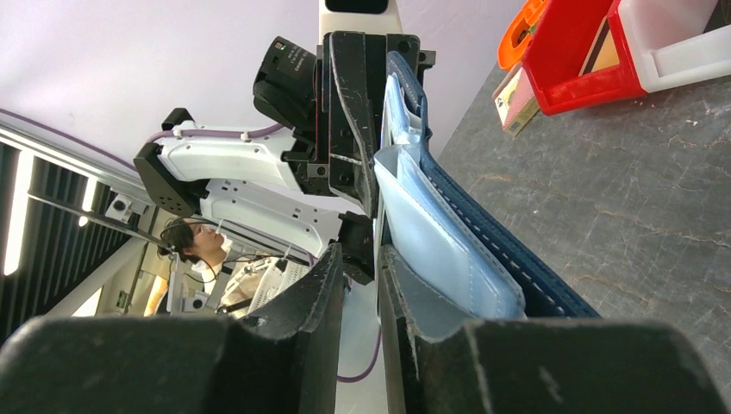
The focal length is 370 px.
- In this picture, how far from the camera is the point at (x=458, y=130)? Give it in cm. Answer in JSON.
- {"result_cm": 70}
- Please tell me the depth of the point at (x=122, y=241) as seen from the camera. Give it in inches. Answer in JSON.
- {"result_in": 182}
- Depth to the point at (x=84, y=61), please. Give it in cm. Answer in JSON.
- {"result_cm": 74}
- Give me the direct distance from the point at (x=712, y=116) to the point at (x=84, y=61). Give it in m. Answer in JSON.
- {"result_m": 0.96}
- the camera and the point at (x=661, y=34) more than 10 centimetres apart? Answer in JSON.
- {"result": true}
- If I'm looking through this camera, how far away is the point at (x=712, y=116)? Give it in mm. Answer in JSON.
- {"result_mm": 256}
